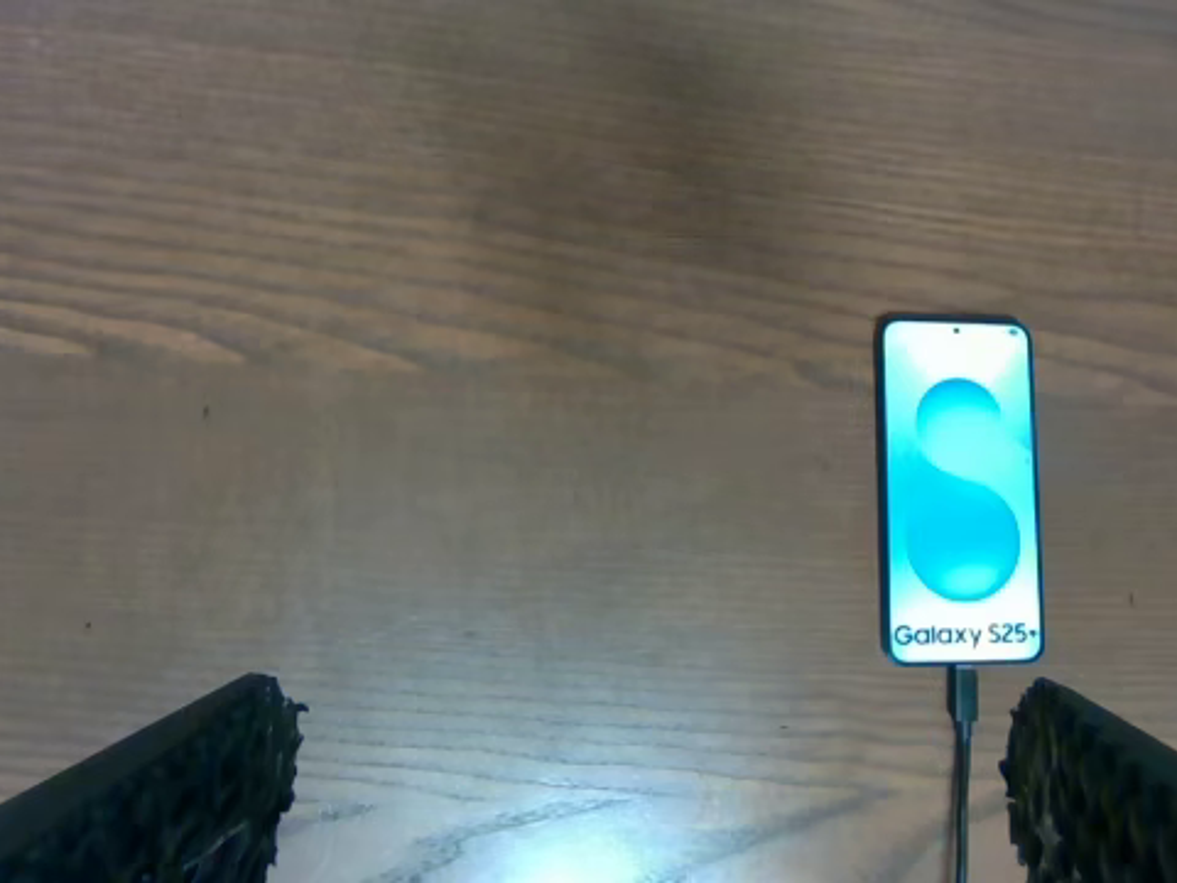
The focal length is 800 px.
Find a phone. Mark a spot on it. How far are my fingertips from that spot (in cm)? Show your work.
Where the fingertips would meet: at (649, 725), depth ≈ 9.5 cm
Phone: at (955, 359), depth ≈ 36.9 cm
Forward = object depth - fingertip depth = 36.9 - 9.5 = 27.4 cm
Right of the fingertips ≈ 13.9 cm
Down from the fingertips ≈ -7.3 cm
Straight-line distance = √(forward² + right² + down²) = √(27.4² + 13.9² + (-7.3)²) = 31.6 cm
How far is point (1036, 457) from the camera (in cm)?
37.4
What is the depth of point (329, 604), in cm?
32.9
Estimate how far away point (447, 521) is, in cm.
33.9
